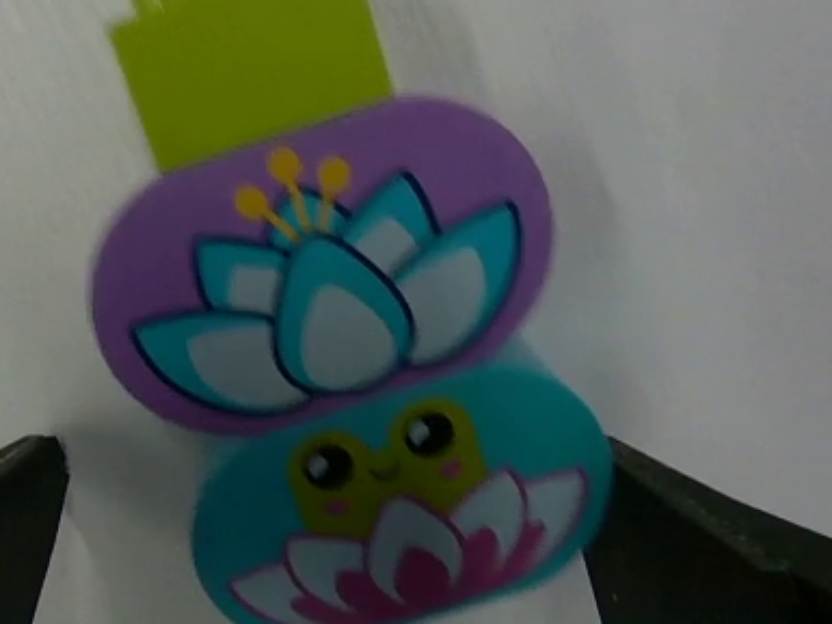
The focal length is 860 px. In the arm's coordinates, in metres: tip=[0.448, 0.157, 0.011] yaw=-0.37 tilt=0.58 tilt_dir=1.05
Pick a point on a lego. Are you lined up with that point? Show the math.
Lego: at (258, 57)
Where the gripper would land: (310, 452)
Offset right in the image ≈ -0.007 m
Offset up in the image ≈ 0.065 m
Image right, in the arm's axes = (cos(yaw), sin(yaw)) = (cos(-0.37), sin(-0.37)) = (0.932, -0.362)
Image up, in the arm's axes = (-sin(yaw), cos(yaw)) = (0.362, 0.932)
Move = offset right * image right + offset up * image up = -0.007 * (0.932, -0.362) + 0.065 * (0.362, 0.932) = (0.017, 0.063) m
Goal = tip + move = (0.448, 0.157) + (0.017, 0.063) = (0.465, 0.220) m
Distance to move = sqrt(0.017^2 + 0.063^2) = 0.065 m
Lined up (within 0.02 m)? 0.065 >= 0.02, so no
